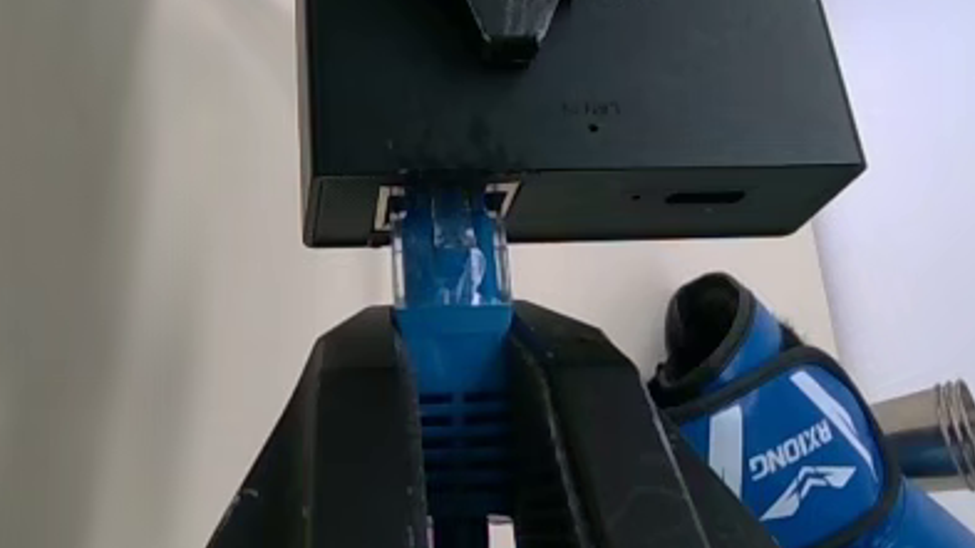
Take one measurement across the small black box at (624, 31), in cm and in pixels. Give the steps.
Real size ≈ 5.6 cm
Endpoints: (302, 36), (828, 28)
Apparent size = √((828 − 302)² + (36 − 28)²) = 526 px
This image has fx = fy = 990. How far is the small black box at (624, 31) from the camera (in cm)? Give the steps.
Distance = focal length × real size / apparent size = 990 × 5.6 / 526 = 10.5 cm
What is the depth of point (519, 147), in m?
0.096
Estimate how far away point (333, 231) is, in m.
0.106
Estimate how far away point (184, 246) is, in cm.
23.5
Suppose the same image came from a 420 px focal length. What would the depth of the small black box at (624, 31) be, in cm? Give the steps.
Distance = focal length × real size / apparent size = 420 × 5.6 / 526 = 4.5 cm
